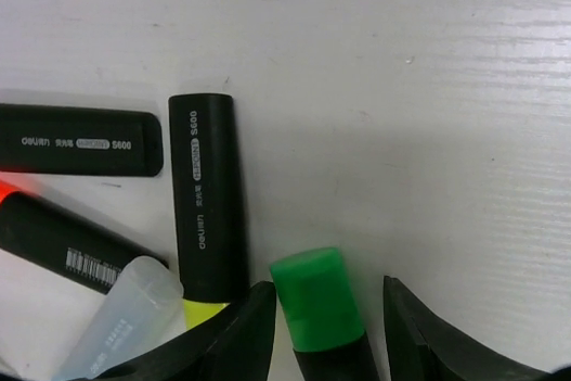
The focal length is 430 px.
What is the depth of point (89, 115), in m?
0.16
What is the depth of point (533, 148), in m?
0.13
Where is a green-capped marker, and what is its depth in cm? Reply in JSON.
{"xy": [312, 283], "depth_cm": 14.1}
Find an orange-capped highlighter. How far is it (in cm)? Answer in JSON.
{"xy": [37, 230], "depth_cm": 17.1}
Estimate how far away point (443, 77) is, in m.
0.13
